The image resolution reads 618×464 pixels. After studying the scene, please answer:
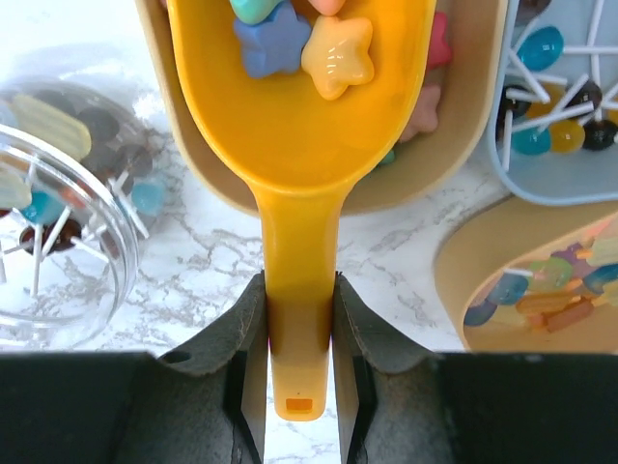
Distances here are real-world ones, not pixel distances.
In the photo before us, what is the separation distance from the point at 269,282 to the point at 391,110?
0.201ft

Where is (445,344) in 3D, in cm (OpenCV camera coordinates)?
(9.2, 7.5, 25.2)

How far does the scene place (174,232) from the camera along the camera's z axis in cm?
18.6

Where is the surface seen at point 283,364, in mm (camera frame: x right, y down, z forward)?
(-8, 46, 133)

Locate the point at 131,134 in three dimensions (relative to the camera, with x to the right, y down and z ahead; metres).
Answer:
(-0.073, -0.041, 0.156)

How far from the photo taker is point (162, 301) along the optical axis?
210 mm

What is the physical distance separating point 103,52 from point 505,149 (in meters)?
0.154

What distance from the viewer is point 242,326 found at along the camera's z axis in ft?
0.310

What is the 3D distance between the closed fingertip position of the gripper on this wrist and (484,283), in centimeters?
8.0

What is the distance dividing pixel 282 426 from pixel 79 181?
9.14 inches

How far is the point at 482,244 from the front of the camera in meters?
0.176

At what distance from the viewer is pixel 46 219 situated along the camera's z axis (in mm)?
158

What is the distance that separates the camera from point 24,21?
0.134 meters

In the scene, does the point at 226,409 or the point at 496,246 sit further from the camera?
the point at 496,246

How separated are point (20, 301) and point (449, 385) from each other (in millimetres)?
238

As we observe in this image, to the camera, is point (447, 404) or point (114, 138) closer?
point (447, 404)

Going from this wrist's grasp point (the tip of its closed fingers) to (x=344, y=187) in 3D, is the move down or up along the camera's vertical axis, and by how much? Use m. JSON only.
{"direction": "up", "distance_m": 0.033}

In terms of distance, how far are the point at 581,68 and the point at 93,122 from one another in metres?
0.200

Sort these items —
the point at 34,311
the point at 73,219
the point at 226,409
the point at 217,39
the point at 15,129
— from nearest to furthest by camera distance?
1. the point at 226,409
2. the point at 217,39
3. the point at 15,129
4. the point at 73,219
5. the point at 34,311

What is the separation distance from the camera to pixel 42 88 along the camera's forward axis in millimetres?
143

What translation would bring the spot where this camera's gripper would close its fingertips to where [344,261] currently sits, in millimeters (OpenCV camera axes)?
(22, -5, 56)

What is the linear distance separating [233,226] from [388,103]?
0.112 metres

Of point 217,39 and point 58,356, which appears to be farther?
point 217,39

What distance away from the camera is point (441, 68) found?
0.142 m

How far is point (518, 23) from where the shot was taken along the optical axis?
0.449 feet

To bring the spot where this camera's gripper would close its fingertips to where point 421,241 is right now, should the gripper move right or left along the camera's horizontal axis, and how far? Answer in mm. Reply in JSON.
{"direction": "right", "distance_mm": 63}

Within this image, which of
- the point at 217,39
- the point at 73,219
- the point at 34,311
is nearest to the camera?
the point at 217,39
